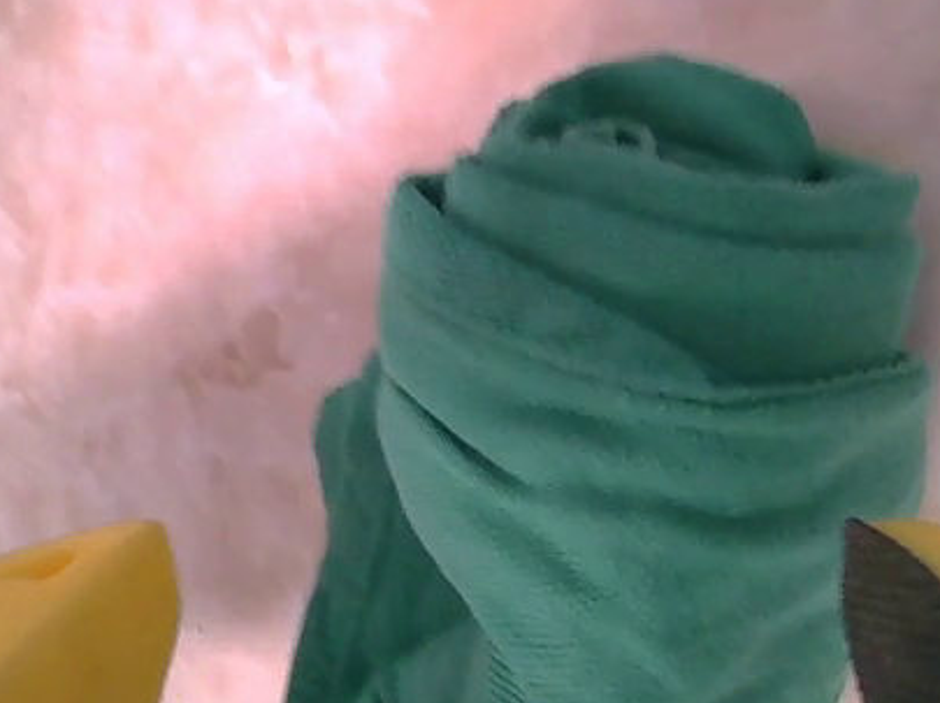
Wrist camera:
- In this wrist-cam shot, is the cloth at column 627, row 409 on the left or the right side of the fingers?
A. right B. left
- A
- Estimate how far from the lens the cloth is.
A. 7.4cm B. 14.1cm
- B
